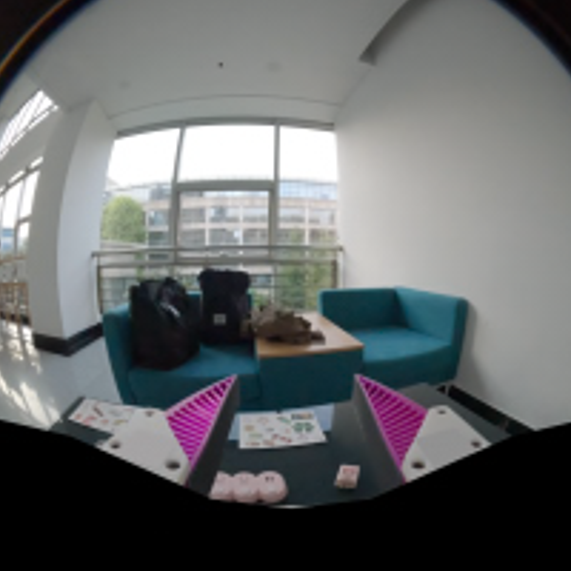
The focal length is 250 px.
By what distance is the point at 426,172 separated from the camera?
1.414 meters

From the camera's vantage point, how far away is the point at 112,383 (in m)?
1.497

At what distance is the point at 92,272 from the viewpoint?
8.522 ft

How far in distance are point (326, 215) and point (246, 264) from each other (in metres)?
1.221

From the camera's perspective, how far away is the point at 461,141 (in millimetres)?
1015

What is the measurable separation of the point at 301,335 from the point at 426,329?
0.881 metres

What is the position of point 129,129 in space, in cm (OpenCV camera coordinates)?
(-238.2, -233.5, 262.7)

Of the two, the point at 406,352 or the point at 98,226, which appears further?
the point at 98,226

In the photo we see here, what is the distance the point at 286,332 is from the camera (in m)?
1.079

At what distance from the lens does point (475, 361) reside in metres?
1.052

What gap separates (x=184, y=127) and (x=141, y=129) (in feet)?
2.386

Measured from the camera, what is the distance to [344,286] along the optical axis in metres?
3.025

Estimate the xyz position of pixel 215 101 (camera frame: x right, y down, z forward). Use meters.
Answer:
(-0.902, -2.314, 2.411)

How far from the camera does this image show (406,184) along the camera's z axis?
1.671 m

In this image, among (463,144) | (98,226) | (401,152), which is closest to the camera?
(463,144)

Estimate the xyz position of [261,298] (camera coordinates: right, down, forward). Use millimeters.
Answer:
(-296, 156, 3040)

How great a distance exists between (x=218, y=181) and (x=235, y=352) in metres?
2.523

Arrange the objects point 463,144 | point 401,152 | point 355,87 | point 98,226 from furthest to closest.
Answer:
point 98,226
point 355,87
point 401,152
point 463,144

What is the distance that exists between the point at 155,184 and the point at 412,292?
3.279 metres

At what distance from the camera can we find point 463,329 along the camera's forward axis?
3.810 ft

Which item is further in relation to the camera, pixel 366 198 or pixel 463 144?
pixel 366 198

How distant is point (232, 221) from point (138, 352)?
2.408 m

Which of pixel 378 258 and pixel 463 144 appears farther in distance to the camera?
pixel 378 258
